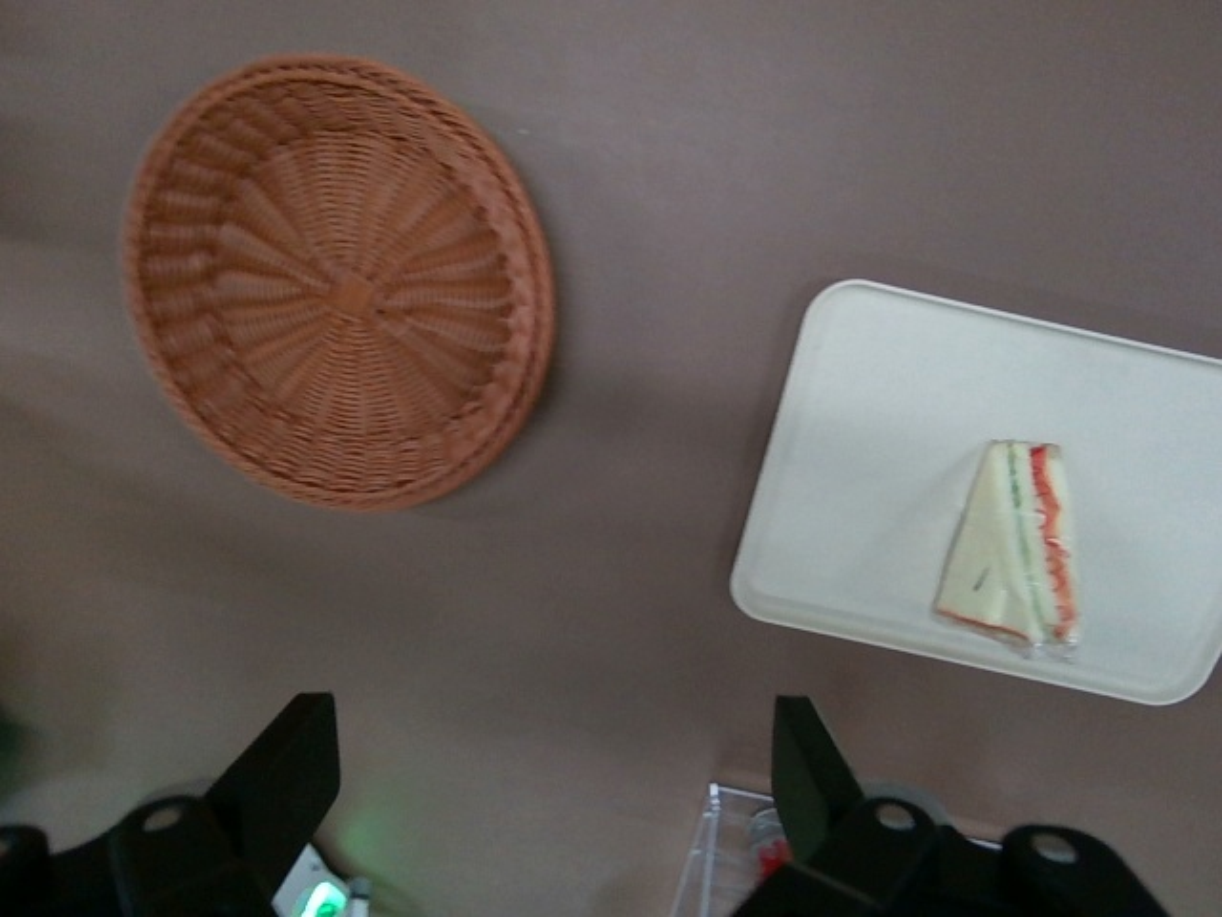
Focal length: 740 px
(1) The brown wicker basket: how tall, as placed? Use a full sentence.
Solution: In this pose, the height of the brown wicker basket is 6.1 centimetres.
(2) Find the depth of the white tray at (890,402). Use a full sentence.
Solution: The white tray at (890,402) lies at roughly 53.4 centimetres from the camera.
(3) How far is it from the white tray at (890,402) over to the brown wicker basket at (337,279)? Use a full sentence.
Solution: A straight line from the white tray at (890,402) to the brown wicker basket at (337,279) would be 40.7 centimetres long.
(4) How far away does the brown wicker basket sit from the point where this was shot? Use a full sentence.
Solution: In camera coordinates, the brown wicker basket has a depth of 52.7 centimetres.
